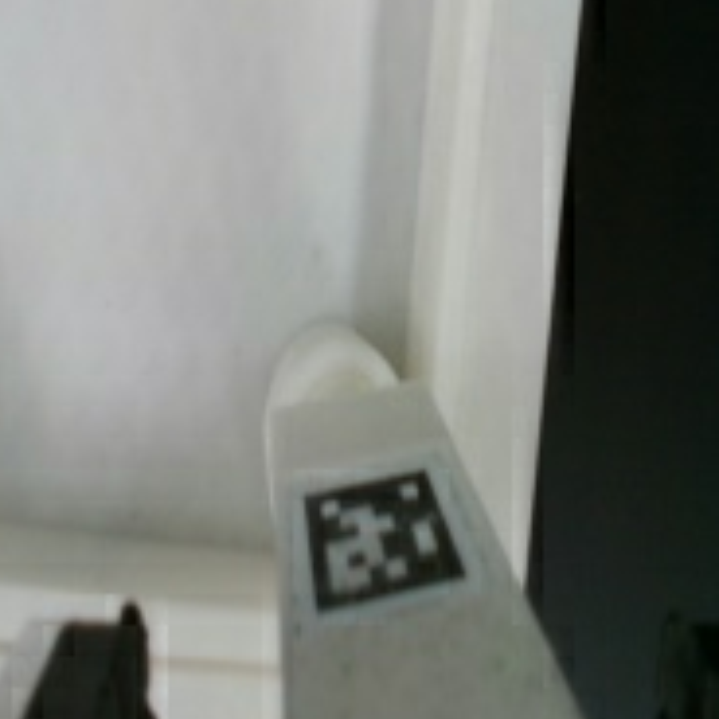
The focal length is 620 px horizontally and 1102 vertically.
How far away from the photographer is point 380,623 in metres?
0.079

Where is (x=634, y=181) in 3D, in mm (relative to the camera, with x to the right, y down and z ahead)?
(79, -29, 176)

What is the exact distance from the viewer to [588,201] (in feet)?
0.569

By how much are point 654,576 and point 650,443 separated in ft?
0.076

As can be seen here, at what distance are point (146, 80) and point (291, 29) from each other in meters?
0.035

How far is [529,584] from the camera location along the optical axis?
0.587 ft

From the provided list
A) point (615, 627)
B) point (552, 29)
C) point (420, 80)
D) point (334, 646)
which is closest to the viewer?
point (334, 646)

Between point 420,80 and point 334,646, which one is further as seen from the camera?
point 420,80

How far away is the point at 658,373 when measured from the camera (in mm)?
182

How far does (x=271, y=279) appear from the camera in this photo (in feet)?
0.506

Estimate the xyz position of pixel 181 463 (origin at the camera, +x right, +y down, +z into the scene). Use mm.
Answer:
(-44, 14, 152)

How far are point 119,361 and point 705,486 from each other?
16.9cm

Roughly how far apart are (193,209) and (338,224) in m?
0.036

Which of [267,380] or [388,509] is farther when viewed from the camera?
[267,380]

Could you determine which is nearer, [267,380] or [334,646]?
[334,646]

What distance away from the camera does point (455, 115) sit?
0.135 meters

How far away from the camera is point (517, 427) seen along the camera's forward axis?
0.471 ft

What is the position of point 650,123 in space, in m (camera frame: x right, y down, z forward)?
(0.083, -0.038, 0.176)

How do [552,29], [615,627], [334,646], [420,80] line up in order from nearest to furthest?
[334,646]
[552,29]
[420,80]
[615,627]

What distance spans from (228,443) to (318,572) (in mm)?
74

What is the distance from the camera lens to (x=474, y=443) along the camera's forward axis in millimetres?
142

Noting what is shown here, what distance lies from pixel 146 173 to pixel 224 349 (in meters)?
0.030

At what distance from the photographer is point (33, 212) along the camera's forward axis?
14.2cm
